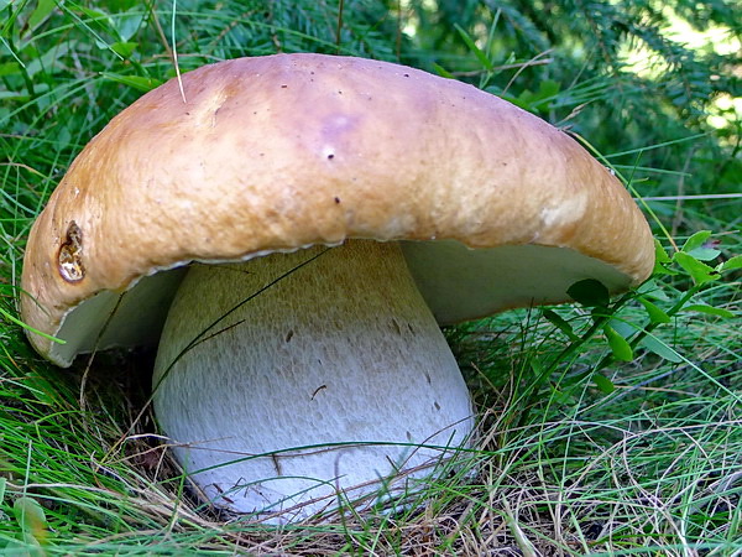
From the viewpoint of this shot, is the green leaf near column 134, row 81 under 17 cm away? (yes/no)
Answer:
No
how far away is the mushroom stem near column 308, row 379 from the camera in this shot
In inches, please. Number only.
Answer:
11.1
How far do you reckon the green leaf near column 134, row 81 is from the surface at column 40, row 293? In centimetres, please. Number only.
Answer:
9.6
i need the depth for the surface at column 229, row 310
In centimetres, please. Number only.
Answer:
29.3
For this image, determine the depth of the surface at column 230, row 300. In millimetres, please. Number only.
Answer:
293
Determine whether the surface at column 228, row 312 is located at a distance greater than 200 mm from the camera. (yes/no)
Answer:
Yes
